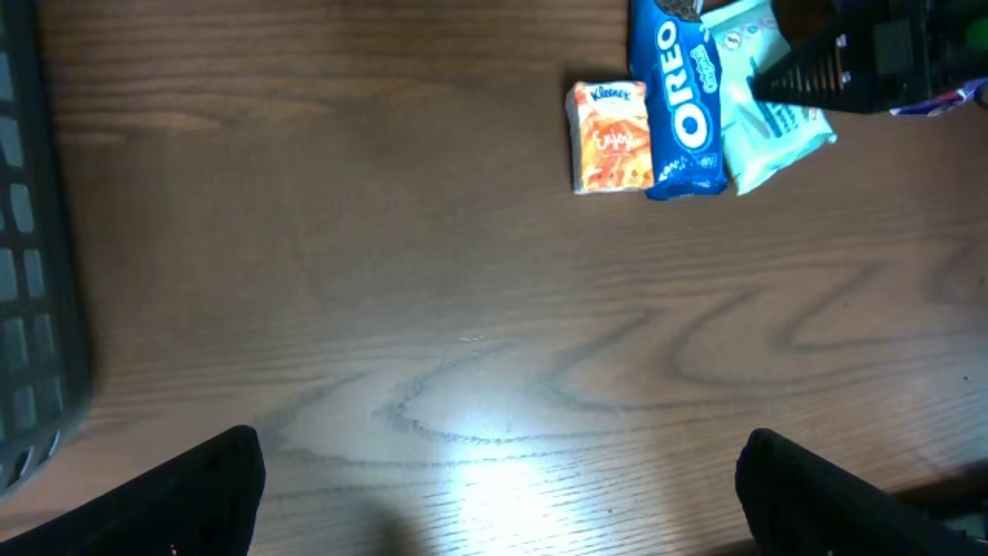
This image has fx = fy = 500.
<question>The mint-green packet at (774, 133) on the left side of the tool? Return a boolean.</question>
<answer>False</answer>
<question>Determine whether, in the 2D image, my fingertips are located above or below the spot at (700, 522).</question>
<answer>Above</answer>
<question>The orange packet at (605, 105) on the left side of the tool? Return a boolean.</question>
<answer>False</answer>
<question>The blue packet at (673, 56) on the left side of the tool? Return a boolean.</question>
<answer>False</answer>
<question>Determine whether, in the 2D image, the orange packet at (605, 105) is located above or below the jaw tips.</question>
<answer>Above</answer>
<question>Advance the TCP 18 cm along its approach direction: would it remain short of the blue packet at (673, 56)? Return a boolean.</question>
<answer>True</answer>
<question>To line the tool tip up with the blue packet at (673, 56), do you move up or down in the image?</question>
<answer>up</answer>
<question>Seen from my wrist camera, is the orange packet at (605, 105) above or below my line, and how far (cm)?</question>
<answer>2.9 up</answer>
